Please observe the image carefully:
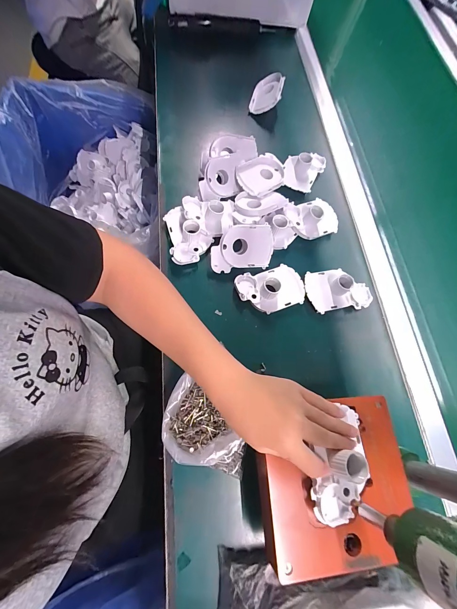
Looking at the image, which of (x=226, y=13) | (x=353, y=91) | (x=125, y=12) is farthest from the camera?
(x=353, y=91)

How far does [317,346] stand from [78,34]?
114.1 cm

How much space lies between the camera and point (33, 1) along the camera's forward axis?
736 millimetres

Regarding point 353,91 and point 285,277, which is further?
point 353,91

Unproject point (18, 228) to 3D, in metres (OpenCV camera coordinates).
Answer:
(-0.173, -0.063, 0.219)

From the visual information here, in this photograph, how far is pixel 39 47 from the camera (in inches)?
35.50

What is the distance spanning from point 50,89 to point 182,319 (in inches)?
29.90

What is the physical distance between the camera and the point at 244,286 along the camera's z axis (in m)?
0.402

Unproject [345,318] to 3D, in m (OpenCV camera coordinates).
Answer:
(0.186, 0.022, 0.420)

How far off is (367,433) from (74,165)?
96.6 cm

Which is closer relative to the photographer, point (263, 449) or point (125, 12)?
point (263, 449)

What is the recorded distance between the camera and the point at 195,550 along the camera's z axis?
0.293 metres

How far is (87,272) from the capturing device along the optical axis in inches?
11.61

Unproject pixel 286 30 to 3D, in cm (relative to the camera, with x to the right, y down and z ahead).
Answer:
(13.5, -64.4, 62.3)

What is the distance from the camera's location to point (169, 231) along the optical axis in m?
0.421

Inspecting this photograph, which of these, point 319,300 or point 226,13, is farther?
point 226,13

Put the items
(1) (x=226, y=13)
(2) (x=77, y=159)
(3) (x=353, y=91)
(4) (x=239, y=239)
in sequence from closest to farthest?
(4) (x=239, y=239) → (1) (x=226, y=13) → (2) (x=77, y=159) → (3) (x=353, y=91)

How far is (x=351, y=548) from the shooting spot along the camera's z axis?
260 mm

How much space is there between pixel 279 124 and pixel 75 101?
529 mm

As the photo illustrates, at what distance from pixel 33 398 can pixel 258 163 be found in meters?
0.456

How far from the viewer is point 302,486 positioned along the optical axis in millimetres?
265

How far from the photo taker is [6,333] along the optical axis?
0.689 ft

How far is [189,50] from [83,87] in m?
0.278
